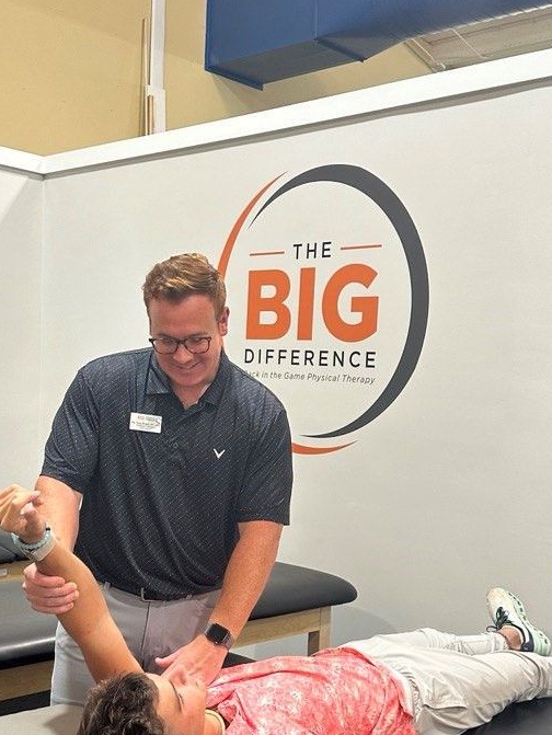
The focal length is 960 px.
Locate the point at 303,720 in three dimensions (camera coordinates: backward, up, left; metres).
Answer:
(-1.63, -0.62, -0.05)

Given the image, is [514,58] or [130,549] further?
[514,58]

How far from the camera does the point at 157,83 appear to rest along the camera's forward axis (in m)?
5.32

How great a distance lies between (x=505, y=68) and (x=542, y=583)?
1.41 meters

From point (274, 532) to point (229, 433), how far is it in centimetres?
21

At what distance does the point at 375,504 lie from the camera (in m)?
2.99

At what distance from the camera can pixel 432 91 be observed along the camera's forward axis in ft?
9.33

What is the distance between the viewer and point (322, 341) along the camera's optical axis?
124 inches

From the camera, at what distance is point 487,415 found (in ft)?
8.89

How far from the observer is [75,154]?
4001 millimetres

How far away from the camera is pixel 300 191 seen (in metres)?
3.21

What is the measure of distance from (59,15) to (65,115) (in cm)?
48

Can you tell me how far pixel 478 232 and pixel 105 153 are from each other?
5.69 feet

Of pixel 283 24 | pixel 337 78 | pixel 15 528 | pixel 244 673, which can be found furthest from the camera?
pixel 337 78

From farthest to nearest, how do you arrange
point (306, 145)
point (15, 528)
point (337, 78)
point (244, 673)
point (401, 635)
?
point (337, 78), point (306, 145), point (401, 635), point (244, 673), point (15, 528)

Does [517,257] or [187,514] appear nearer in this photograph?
[187,514]

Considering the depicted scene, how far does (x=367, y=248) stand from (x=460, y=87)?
0.54 m

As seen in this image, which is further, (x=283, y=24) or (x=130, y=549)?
(x=283, y=24)

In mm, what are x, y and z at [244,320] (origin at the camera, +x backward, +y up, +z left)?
(-3403, 162, 109)

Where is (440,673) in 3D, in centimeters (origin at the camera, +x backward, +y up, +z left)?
(-187, -61, -33)

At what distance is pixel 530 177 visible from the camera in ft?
8.69

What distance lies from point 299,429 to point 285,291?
468 millimetres

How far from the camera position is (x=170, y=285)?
1686 millimetres
